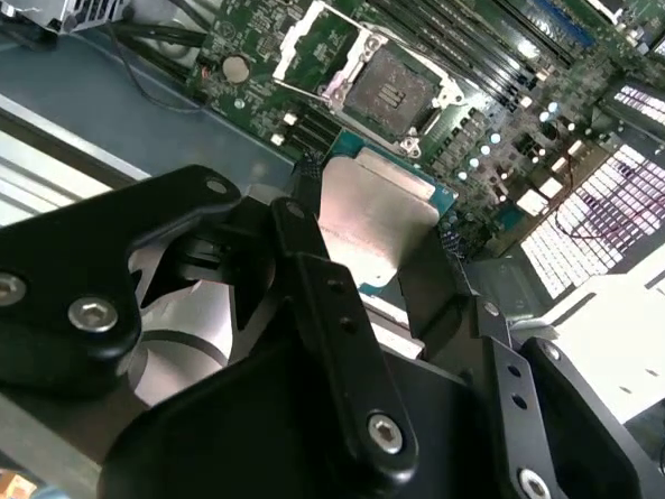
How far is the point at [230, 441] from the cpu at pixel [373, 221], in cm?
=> 9.9 centimetres
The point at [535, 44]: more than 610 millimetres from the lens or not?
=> nope
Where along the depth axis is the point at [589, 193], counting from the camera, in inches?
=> 13.4 inches
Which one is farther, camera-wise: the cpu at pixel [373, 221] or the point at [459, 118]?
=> the point at [459, 118]
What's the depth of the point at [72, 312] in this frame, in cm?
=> 6.3 centimetres
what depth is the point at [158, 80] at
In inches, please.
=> 13.9 inches
